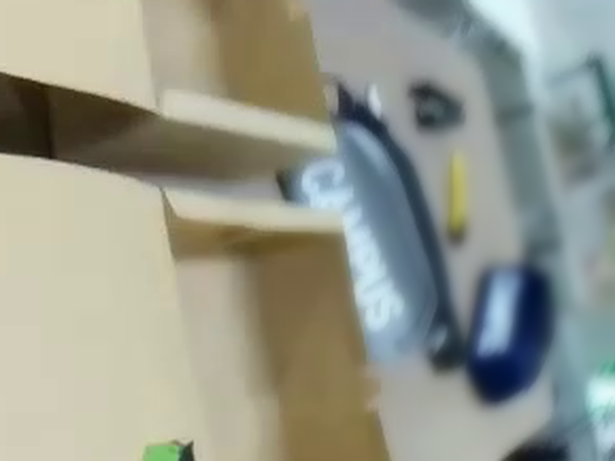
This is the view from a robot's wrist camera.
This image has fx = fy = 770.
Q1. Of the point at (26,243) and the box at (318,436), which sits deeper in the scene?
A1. the box at (318,436)

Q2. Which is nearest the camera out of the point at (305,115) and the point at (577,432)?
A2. the point at (305,115)

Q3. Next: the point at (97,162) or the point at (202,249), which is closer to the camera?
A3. the point at (97,162)

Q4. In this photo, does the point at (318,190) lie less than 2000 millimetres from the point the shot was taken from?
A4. yes

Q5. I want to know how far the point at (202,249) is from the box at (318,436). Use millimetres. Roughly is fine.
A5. 157 millimetres

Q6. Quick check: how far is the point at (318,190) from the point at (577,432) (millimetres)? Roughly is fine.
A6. 1531 millimetres

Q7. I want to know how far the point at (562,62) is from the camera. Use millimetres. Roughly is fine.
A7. 2546 millimetres

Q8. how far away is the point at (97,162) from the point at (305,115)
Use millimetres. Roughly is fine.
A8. 170 millimetres

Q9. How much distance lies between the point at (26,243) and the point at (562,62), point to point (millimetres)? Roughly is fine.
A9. 2551 millimetres

